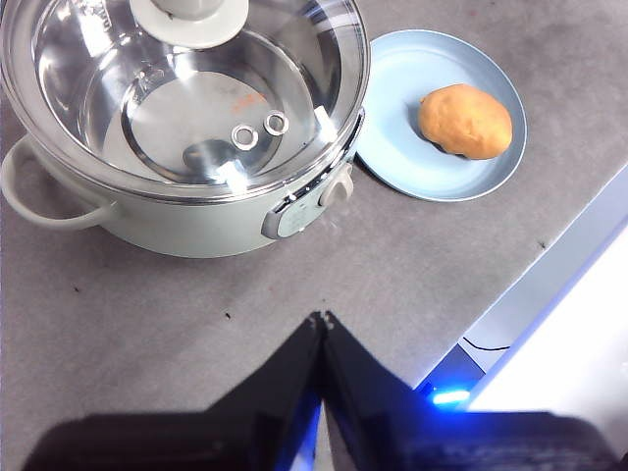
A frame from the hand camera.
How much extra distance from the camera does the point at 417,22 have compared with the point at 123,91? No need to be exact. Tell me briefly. Something like 0.15 metres.
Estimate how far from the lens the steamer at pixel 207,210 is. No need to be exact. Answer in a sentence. The camera is 0.28 metres from the steamer at pixel 207,210.
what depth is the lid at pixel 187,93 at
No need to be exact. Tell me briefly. Maybe 0.39 metres.
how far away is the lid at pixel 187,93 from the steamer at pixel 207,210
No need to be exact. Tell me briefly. roughly 0.16 metres
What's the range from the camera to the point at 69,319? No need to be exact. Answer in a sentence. I'd estimate 0.36 metres.
